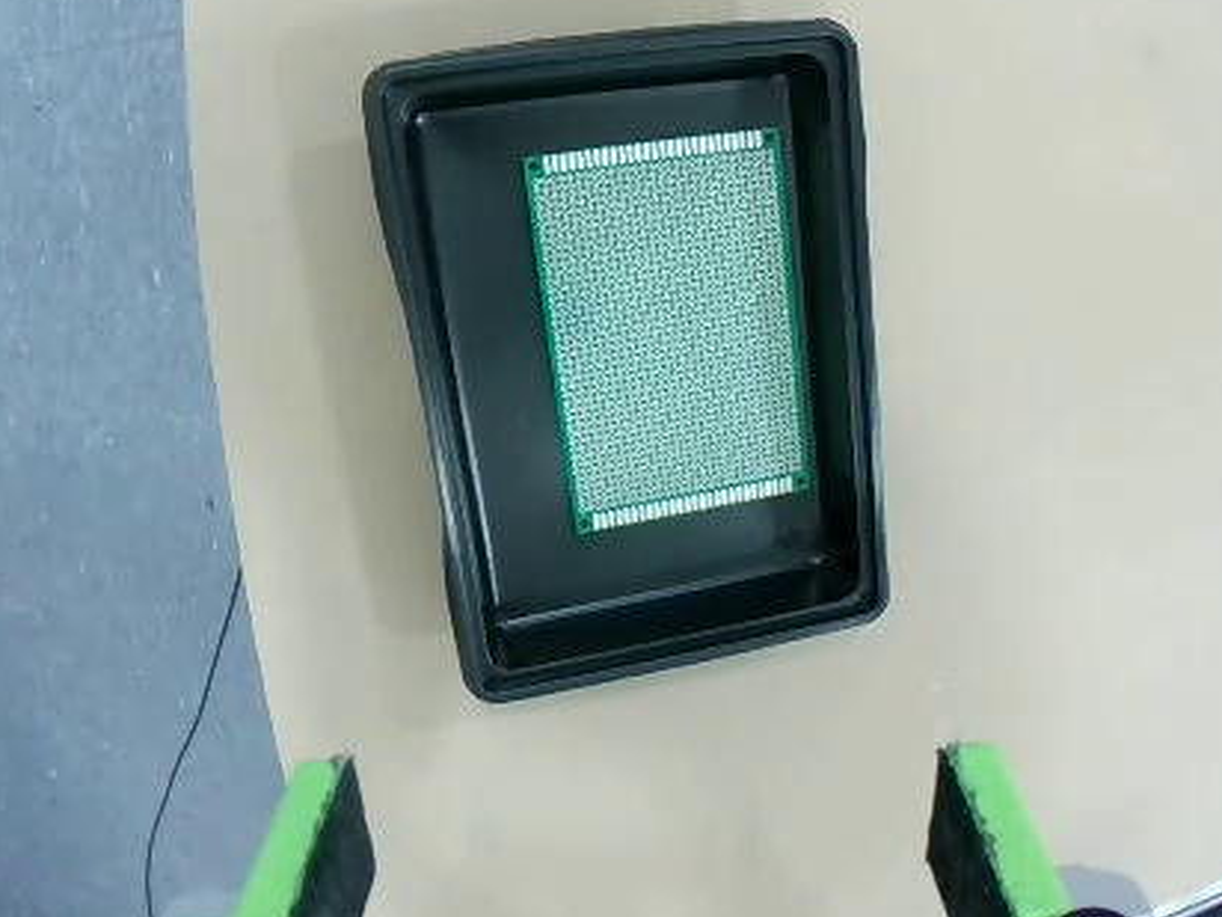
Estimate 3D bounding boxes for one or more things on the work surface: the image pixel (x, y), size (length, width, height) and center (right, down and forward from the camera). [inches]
- black plastic tray: [538, 606]; [7.5, 5.4, 1.3]; [0.3, -1.1, 12.4] in

